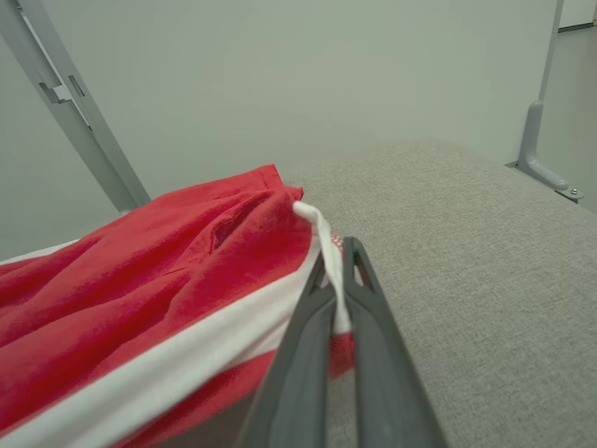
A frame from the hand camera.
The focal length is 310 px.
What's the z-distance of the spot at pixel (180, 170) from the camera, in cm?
About 65.6 centimetres

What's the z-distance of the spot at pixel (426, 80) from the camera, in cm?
About 63.5 centimetres

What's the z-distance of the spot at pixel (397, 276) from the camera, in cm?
About 20.4 centimetres

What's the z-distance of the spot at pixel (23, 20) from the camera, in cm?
About 49.5 centimetres

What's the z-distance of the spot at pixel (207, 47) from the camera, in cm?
About 54.6 centimetres

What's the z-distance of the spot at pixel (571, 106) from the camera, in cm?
About 121.6 centimetres

